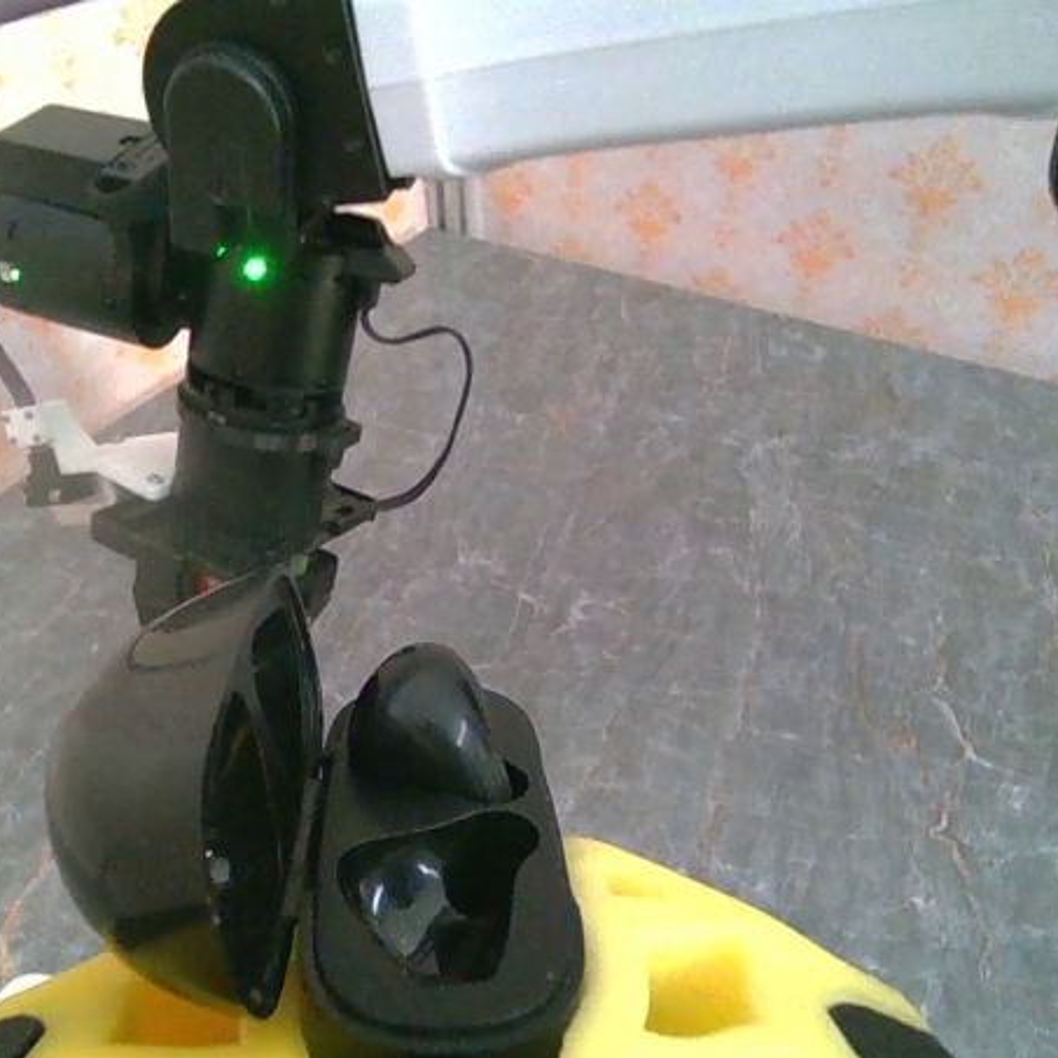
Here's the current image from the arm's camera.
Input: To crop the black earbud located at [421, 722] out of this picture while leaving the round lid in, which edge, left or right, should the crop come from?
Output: Right
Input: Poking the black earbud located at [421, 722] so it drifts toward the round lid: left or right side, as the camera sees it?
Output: Right
